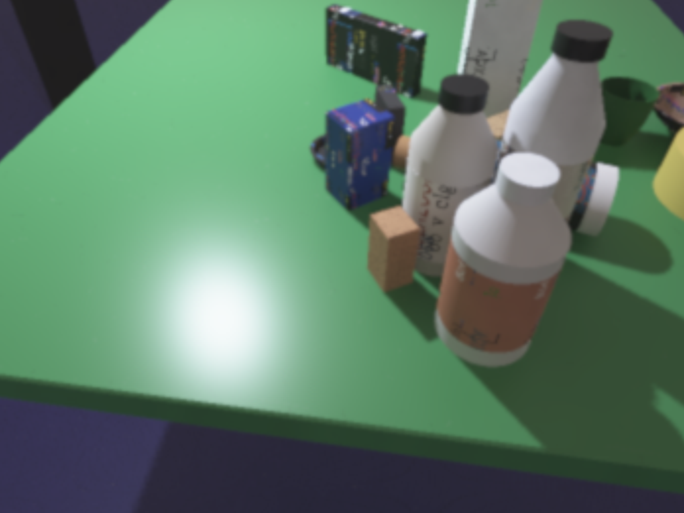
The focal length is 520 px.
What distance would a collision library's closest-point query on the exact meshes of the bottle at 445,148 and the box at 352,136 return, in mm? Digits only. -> 45
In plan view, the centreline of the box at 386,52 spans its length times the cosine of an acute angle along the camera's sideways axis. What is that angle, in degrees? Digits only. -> 42
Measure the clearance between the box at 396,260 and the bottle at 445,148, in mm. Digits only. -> 5
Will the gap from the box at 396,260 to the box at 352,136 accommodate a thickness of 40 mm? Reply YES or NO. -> YES
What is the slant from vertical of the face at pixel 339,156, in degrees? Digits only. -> 0
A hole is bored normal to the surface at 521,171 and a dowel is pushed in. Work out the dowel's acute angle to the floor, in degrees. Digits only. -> 89
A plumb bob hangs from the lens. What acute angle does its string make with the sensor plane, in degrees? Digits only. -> 46
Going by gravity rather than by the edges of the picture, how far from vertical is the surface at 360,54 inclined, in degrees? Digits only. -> 0
